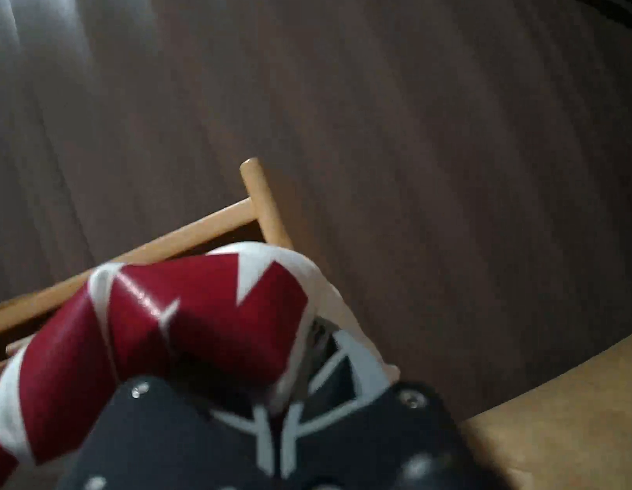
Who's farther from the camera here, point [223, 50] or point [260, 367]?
point [223, 50]
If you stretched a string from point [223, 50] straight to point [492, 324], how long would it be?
107 centimetres
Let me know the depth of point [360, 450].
7 centimetres
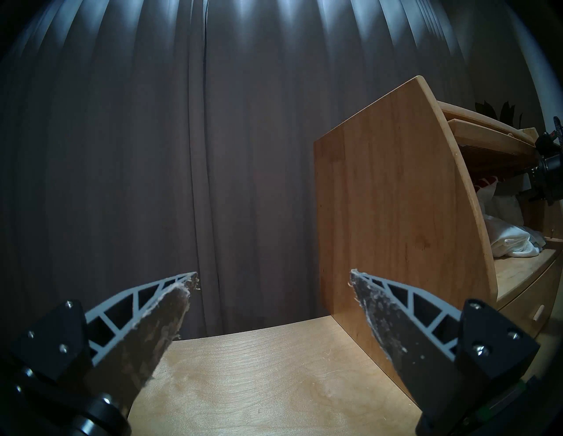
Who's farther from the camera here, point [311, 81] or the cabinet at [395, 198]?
point [311, 81]
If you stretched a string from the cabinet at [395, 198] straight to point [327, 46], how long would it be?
120 centimetres
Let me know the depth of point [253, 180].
98 centimetres
